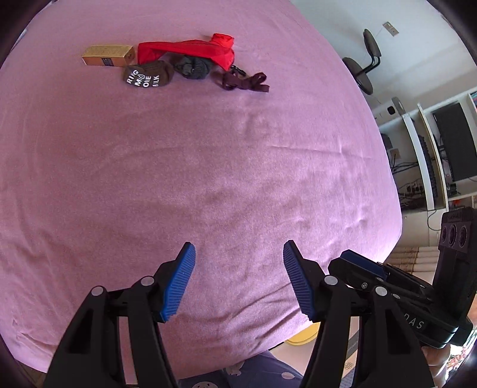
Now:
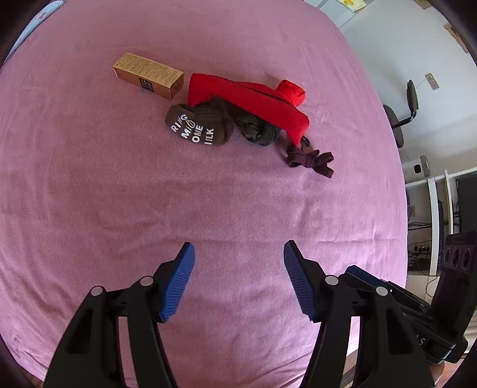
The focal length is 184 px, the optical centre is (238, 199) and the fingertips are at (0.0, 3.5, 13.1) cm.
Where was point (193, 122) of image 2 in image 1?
[143, 75]
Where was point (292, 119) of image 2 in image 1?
[216, 51]
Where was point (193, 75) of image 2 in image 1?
[139, 44]
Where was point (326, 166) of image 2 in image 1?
[261, 84]
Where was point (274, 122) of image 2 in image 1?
[200, 55]
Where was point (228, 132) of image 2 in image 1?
[170, 75]
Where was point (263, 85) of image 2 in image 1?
[197, 40]
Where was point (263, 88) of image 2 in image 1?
[196, 41]
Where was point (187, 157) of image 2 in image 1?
[140, 97]
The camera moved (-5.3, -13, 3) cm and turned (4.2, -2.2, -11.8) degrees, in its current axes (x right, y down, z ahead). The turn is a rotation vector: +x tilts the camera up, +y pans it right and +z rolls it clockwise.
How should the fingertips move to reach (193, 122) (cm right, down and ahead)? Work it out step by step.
Match in image 1: (143, 75)
Lens distortion: too large to triangulate
Depth by eye ≈ 23.2 cm
Right of the camera ≈ -6.3 cm
Down from the camera ≈ -10.5 cm
Offset = (right, down, depth) - fingertips = (-6.3, -10.5, 23.2) - (0.0, 3.5, 13.1) = (-6.3, -14.0, 10.1) cm
Would the fingertips close on that exact spot? no
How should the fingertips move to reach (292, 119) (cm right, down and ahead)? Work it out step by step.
Match in image 1: (216, 51)
Lens distortion: too large to triangulate
Depth by eye ≈ 23.0 cm
Right of the camera ≈ 7.4 cm
Down from the camera ≈ -11.0 cm
Offset = (right, down, depth) - fingertips = (7.4, -11.0, 23.0) - (0.0, 3.5, 13.1) = (7.4, -14.5, 9.9) cm
Would the fingertips close on that exact spot? no
